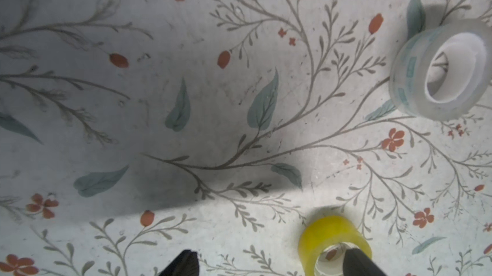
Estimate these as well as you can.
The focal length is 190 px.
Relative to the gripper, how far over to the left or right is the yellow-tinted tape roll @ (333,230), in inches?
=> 1.7 inches to the right.
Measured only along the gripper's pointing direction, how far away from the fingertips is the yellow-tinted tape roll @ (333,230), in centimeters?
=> 3.0 centimeters.
